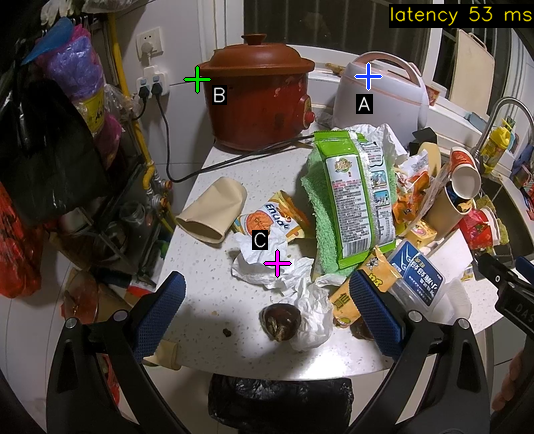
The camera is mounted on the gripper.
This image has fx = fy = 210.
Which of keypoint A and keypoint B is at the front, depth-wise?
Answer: keypoint A
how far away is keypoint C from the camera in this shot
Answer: ~0.188 meters
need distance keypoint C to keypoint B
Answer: ~0.530 meters
